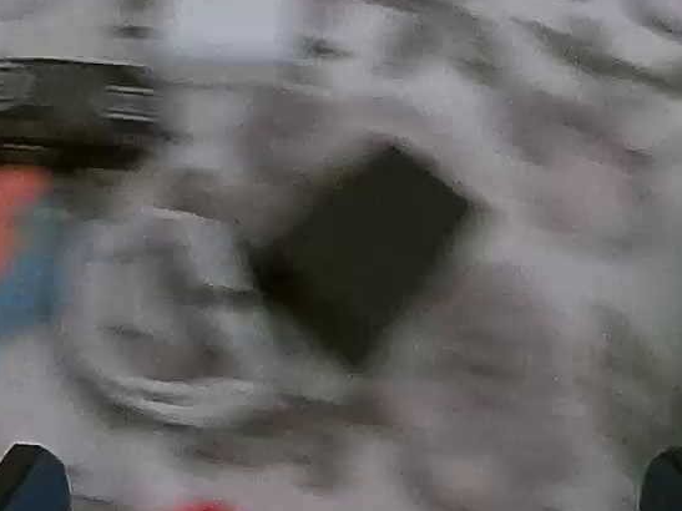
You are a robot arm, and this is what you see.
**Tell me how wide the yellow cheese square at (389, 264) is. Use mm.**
Not in frame

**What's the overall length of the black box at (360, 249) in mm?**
56

